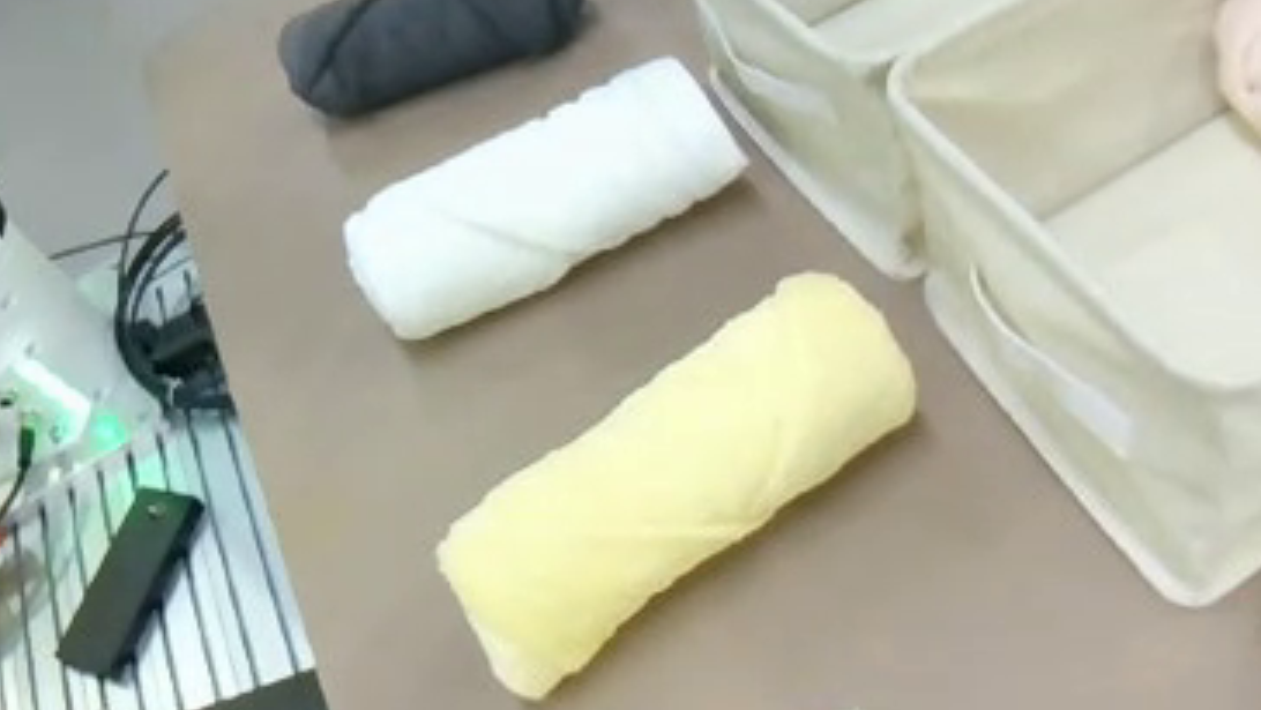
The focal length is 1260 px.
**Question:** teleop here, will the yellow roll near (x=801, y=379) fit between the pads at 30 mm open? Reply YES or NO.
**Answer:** NO

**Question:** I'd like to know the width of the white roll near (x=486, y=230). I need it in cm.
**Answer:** 8.1 cm

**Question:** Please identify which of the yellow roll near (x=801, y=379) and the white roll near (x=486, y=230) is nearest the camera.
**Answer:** The yellow roll

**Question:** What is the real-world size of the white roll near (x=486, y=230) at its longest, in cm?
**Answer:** 21.1 cm

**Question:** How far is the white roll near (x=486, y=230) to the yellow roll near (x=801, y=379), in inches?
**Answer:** 8.3 in

